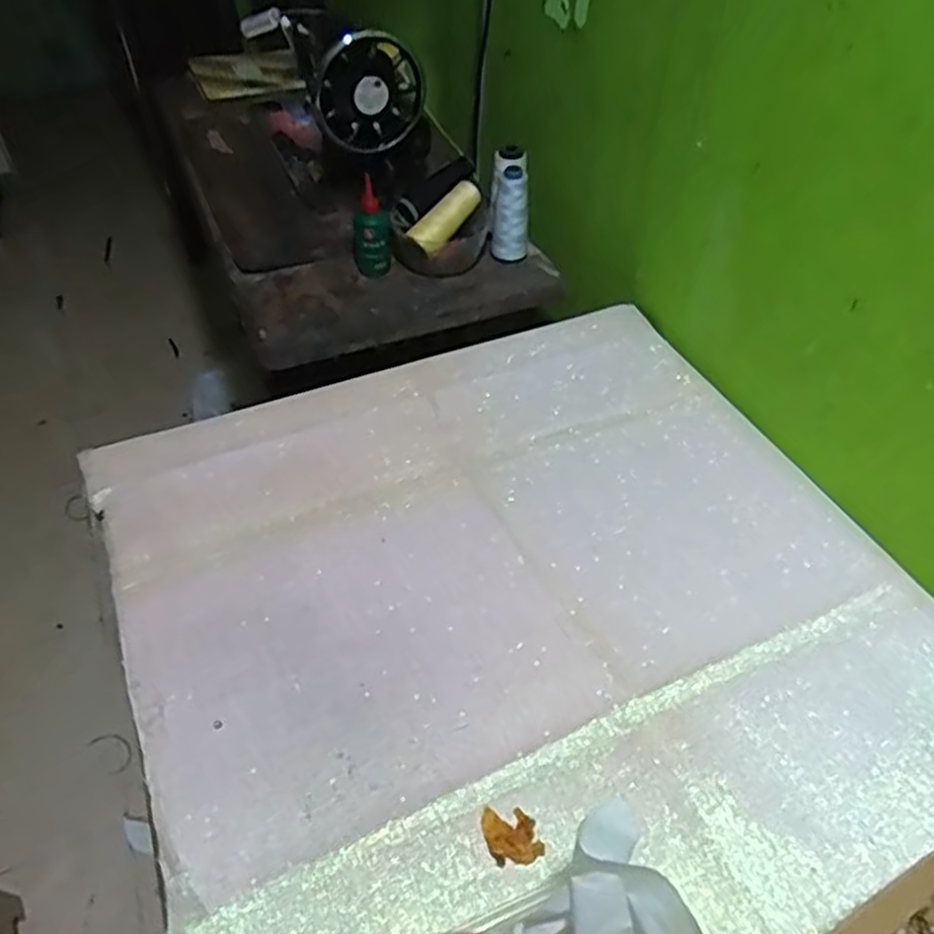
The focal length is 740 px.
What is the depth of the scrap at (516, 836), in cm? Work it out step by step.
Edge pixels: (485, 844), (544, 844)
Actual size ≈ 3.8 cm
Size in pixels = 544 - 485 = 59 px
Depth = focal length * actual size / size in pixels = 740 * 3.8 / 59 = 47.7 cm
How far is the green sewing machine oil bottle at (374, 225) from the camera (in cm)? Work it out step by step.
Edge pixels: (367, 173), (367, 277)
Actual size ≈ 12.5 cm
Size in pixels = 277 - 173 = 104 px
Depth = focal length * actual size / size in pixels = 740 * 12.5 / 104 = 88.9 cm
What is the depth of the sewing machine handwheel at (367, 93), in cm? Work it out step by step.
Edge pixels: (367, 29), (367, 157)
Actual size ≈ 15.6 cm
Size in pixels = 157 - 29 = 128 px
Depth = focal length * actual size / size in pixels = 740 * 15.6 / 128 = 90.2 cm
